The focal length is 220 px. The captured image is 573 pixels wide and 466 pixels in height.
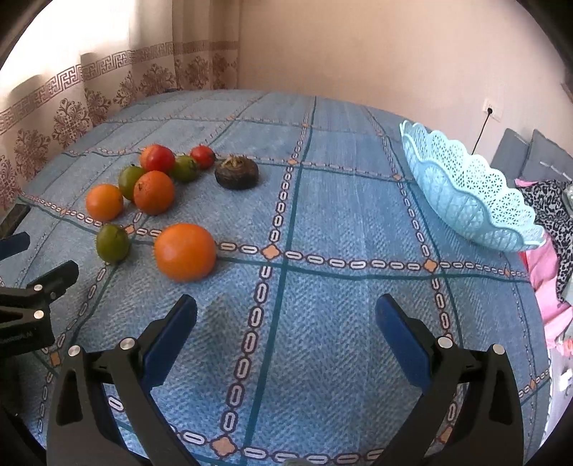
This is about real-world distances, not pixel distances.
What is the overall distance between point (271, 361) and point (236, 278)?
0.058 m

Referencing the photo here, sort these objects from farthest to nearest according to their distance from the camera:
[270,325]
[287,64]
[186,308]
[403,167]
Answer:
[287,64] → [403,167] → [270,325] → [186,308]

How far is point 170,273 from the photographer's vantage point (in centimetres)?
12.2

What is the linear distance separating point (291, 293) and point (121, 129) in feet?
1.405

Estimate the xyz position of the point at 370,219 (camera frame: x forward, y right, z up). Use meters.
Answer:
(0.183, 0.076, 0.014)

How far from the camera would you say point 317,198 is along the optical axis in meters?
0.200

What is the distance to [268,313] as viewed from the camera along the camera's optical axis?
126mm

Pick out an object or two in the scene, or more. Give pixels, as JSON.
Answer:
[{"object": "empty blue basket", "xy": [476, 200]}]

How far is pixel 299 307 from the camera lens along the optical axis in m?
0.131

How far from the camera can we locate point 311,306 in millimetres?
131

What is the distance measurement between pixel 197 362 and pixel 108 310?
75 millimetres

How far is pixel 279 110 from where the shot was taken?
371 mm

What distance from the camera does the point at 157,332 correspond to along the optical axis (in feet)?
0.232

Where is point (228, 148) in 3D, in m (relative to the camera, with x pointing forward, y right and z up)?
(0.256, -0.069, 0.109)

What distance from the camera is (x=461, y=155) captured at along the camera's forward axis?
0.687ft

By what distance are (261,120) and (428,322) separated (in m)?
0.350

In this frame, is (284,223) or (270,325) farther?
(284,223)

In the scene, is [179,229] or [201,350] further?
[179,229]
